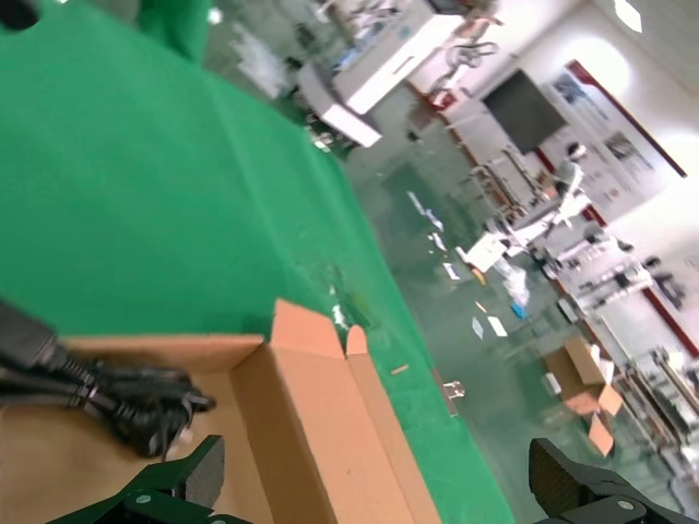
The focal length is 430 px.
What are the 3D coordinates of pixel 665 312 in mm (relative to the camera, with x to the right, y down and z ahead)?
(3925, 600, 5293)

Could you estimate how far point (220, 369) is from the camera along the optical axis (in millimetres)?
358

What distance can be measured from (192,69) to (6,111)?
321 mm

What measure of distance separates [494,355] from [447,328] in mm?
602

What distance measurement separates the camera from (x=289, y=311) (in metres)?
0.41

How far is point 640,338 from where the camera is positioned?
5.40 meters

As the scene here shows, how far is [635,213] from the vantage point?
220.72 inches

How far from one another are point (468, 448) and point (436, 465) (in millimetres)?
98

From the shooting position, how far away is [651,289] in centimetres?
540.4

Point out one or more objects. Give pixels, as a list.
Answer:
- cable (109, 396)

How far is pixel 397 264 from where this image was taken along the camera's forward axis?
2889 mm

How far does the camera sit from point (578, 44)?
5.91 meters

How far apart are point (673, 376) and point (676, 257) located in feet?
4.84

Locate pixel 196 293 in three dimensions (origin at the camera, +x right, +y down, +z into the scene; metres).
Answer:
(-0.144, 0.026, 0.396)

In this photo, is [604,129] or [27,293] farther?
[604,129]

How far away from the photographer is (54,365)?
207 mm

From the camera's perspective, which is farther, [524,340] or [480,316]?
[524,340]

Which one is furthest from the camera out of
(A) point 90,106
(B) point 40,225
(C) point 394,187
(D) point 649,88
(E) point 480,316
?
(D) point 649,88
